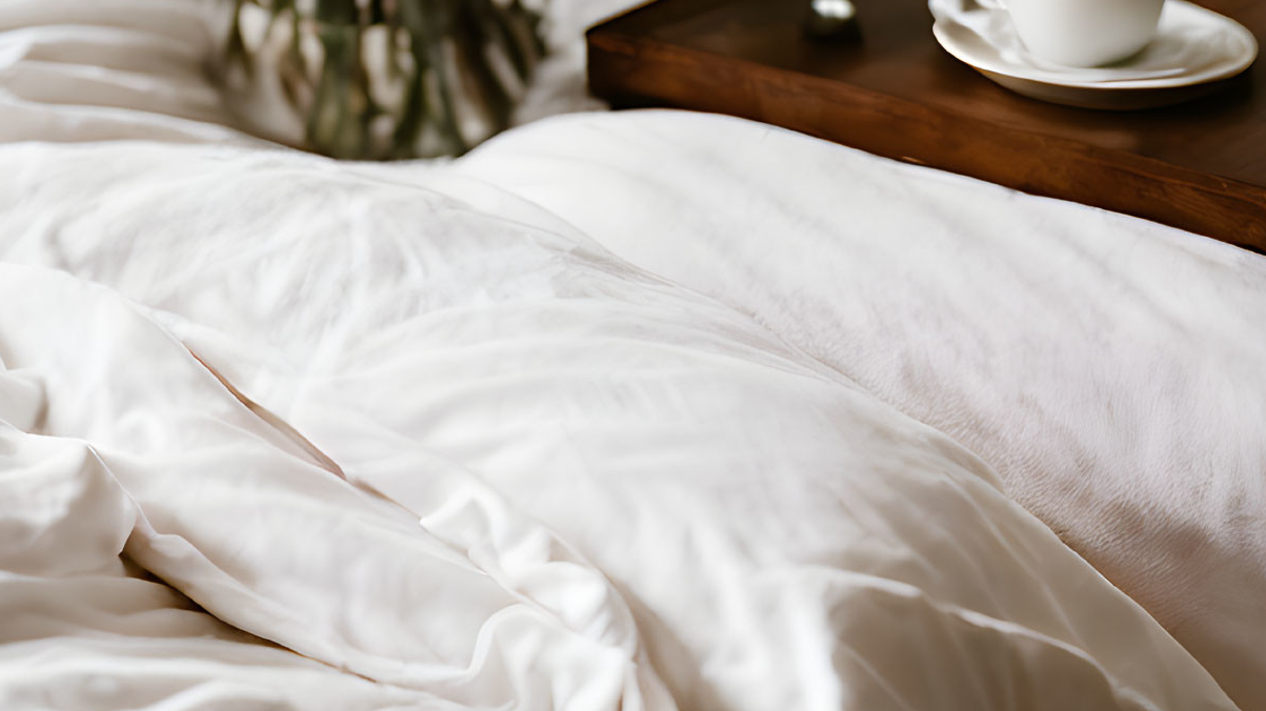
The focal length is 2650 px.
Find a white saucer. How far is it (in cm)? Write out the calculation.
Location: (1097, 88)
Opposite edges: (936, 37), (1249, 67)
Apparent size = sqrt((1249 - 936)^2 + (67 - 37)^2) = 314 px
Physical size: about 13.9 cm
Distance = focal length * physical size / apparent size = 2650 * 13.9 / 314 = 117.3 cm
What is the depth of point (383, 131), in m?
1.216
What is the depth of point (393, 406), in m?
0.941
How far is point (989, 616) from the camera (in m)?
0.888
